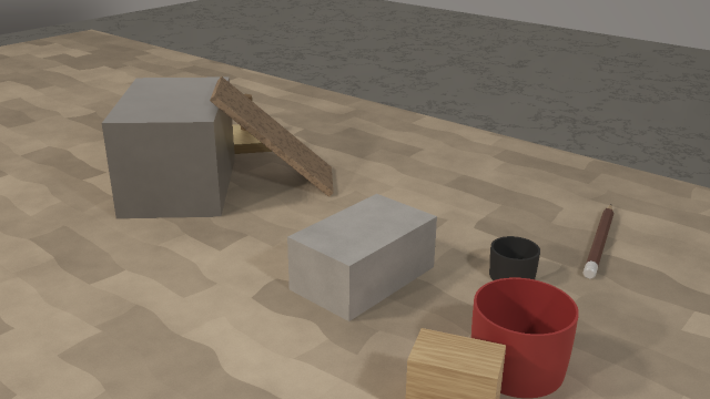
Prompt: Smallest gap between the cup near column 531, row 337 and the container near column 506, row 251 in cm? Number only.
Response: 6.2

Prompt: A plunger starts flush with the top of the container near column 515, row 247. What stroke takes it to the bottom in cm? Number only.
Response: 2.2

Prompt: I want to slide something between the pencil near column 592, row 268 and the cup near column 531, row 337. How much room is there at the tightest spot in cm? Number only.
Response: 9.9

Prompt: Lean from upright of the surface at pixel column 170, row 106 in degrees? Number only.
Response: 90

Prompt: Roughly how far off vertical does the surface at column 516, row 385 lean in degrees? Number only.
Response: 5

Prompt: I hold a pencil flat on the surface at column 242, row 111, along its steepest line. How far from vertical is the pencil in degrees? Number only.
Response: 48

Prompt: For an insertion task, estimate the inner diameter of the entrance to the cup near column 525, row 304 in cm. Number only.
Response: 5.9

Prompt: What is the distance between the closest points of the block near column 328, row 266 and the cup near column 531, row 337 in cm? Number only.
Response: 8.1

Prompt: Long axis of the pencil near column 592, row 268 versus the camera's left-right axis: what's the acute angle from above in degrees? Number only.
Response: 65

